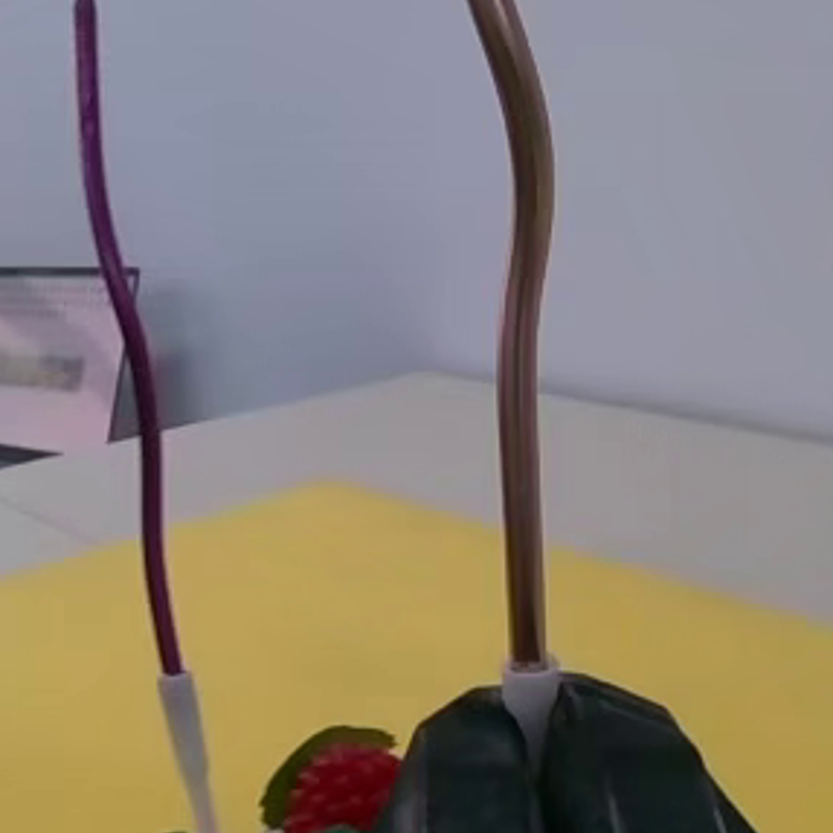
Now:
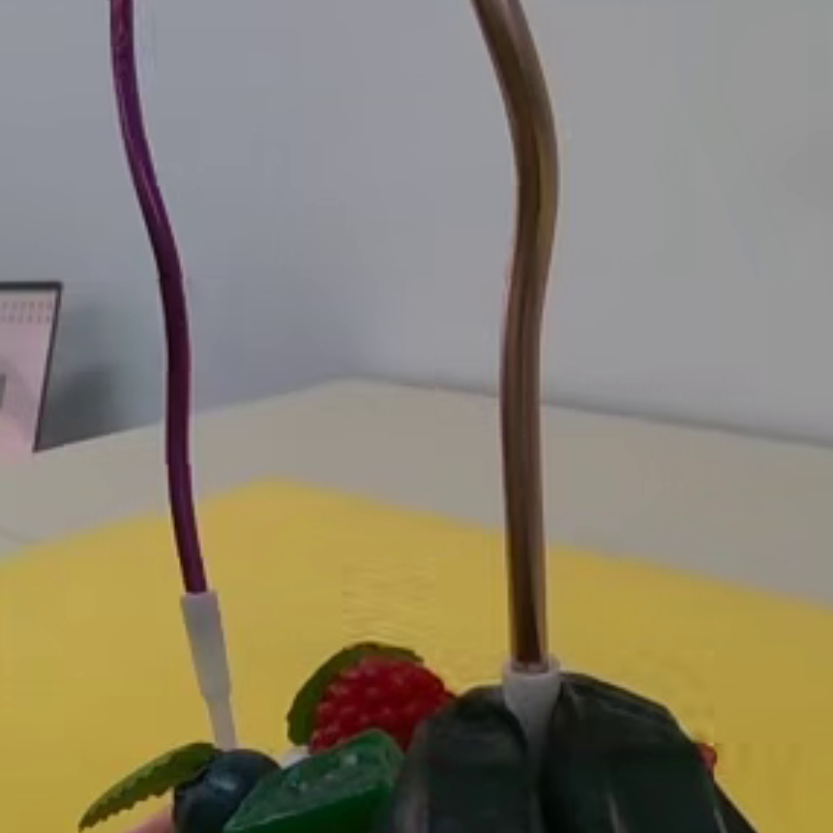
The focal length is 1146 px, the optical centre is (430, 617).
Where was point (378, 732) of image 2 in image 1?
[344, 828]
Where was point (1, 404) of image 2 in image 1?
[80, 389]
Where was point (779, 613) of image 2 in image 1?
[831, 644]
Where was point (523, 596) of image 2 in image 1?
on the gripper
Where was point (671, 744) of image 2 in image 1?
on the gripper
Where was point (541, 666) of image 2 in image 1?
on the gripper
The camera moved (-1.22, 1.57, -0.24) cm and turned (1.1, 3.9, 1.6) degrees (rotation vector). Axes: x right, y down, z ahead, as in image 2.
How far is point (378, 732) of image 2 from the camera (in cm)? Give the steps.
Match in image 1: (344, 828)
Lens distortion: small
Without the rotation = (344, 828) rotated by (-1.1, -3.9, -1.6) degrees = (271, 856)
Parallax in y = 856 − 732 = 124 px
Pixels from centre = 856 − 617 = 239 px
Depth = (focal length × move down − pixels from centre × move ahead) ÷ parallax = (1146 × 1.57 − 239 × (-0.24)) ÷ 124 = (1799.22 − (-57.36)) ÷ 124 = 1856.58 ÷ 124 = 15.0 cm
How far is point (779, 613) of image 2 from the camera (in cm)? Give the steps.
Match in image 1: (831, 644)
Lens distortion: small
Without the rotation = (831, 644) rotated by (-1.1, -3.9, -1.6) degrees = (746, 655)
Parallax in y = 655 − 613 = 42 px
Pixels from centre = 655 − 617 = 38 px
Depth = (focal length × move down − pixels from centre × move ahead) ÷ parallax = (1146 × 1.57 − 38 × (-0.24)) ÷ 42 = (1799.22 − (-9.12)) ÷ 42 = 1808.34 ÷ 42 = 43.1 cm
